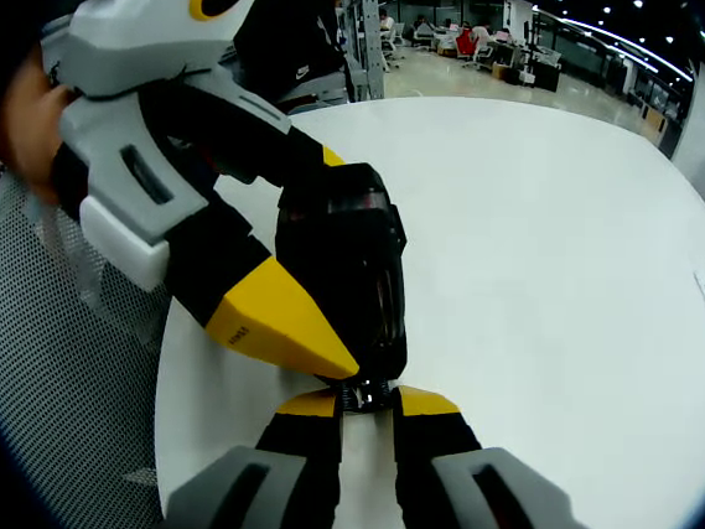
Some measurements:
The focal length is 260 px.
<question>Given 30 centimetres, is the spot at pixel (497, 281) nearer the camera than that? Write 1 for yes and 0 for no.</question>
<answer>1</answer>
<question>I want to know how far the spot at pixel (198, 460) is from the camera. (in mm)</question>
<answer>103 millimetres or so.</answer>
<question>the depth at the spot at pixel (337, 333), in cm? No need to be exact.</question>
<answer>Close to 9 centimetres.</answer>
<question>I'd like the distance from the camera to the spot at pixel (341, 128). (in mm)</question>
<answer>Around 316 millimetres.</answer>
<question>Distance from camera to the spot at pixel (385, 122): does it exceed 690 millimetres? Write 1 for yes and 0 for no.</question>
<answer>0</answer>
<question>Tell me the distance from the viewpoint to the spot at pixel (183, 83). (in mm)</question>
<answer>Approximately 75 millimetres.</answer>
